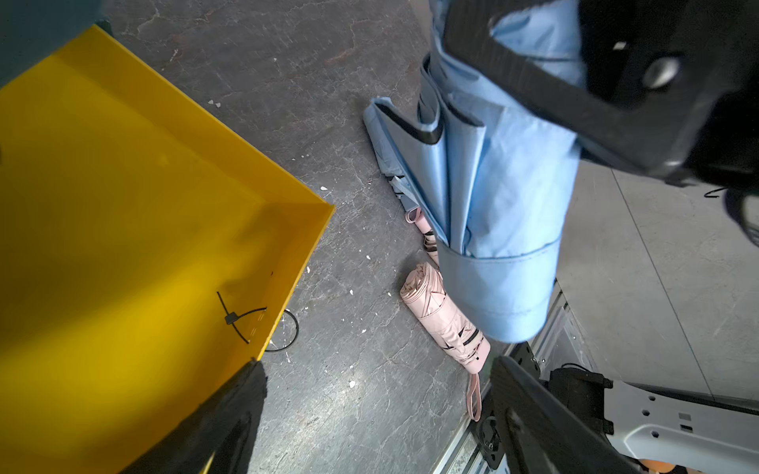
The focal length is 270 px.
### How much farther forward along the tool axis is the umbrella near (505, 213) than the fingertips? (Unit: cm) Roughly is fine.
Looks like 3 cm.

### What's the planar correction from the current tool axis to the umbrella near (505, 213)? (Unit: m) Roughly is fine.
You'd move 0.05 m right and 0.05 m up.

